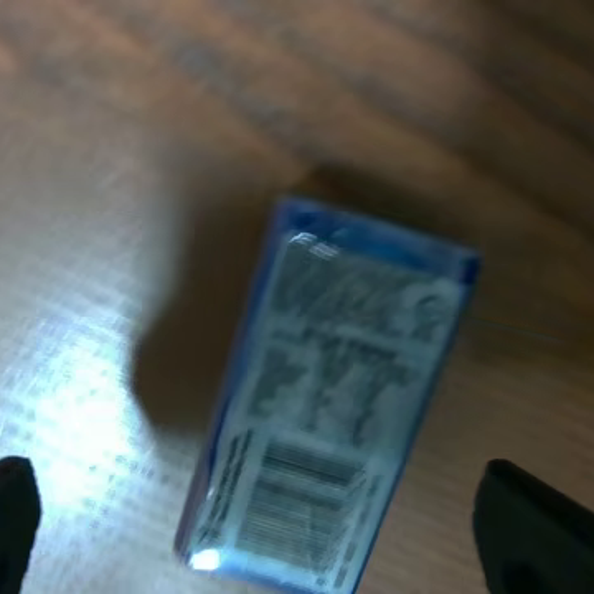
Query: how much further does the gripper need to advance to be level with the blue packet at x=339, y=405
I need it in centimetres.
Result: 1 cm.
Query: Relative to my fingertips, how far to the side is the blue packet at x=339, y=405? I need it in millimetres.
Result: Right: 17 mm.
